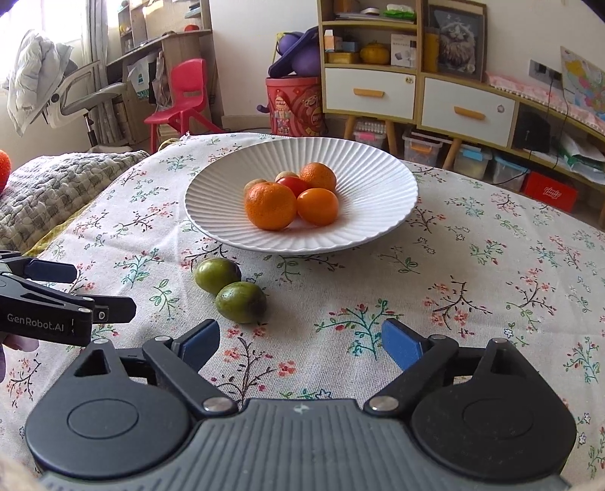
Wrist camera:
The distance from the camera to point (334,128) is 1225mm.
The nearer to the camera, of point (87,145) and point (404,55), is point (404,55).
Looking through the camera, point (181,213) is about 285mm away.
